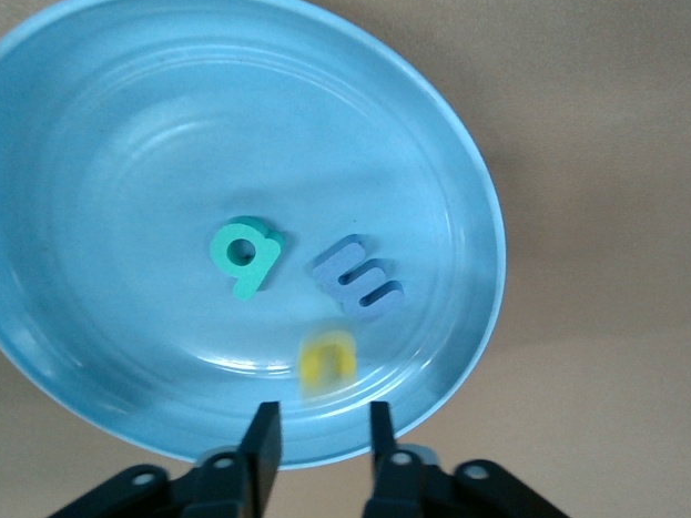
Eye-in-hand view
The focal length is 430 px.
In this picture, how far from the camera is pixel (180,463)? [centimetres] It's roughly 24.0 centimetres from the lens.
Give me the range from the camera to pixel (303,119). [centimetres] It's roughly 14.6 centimetres from the lens.
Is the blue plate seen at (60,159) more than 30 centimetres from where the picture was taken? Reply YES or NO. NO
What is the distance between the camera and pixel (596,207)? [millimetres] Around 164 millimetres.
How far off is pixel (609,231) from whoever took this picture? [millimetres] Its depth is about 169 millimetres.
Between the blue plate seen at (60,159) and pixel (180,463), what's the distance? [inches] The distance is about 6.9 inches.
